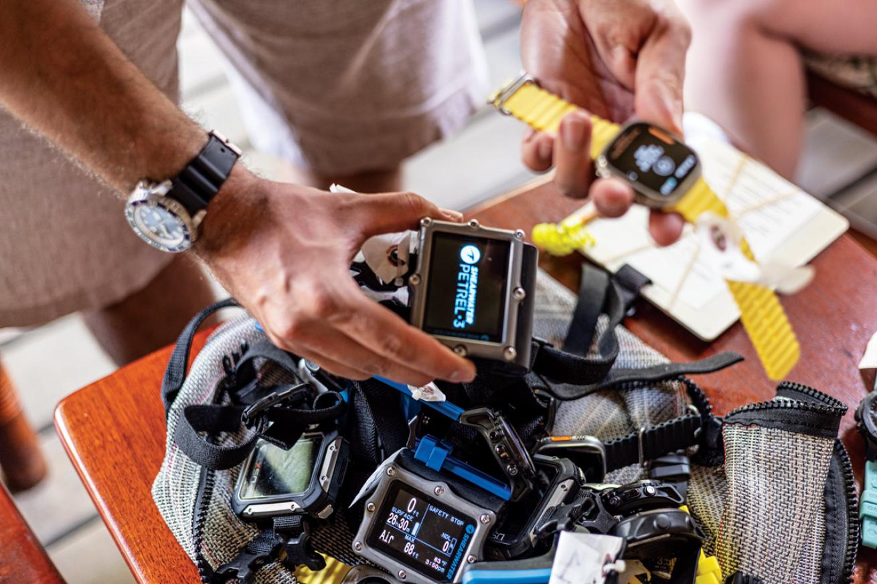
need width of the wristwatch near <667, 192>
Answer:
Best guess: 3.5 cm.
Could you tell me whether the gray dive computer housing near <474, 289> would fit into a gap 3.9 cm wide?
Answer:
nope
